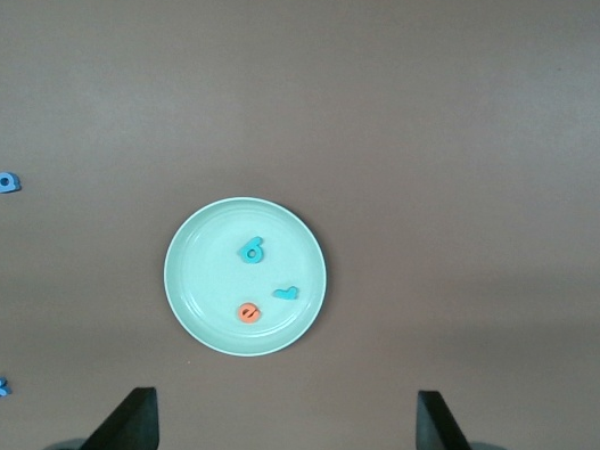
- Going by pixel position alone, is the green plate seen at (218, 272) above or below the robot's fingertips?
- above
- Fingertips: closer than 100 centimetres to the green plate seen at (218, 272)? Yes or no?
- yes
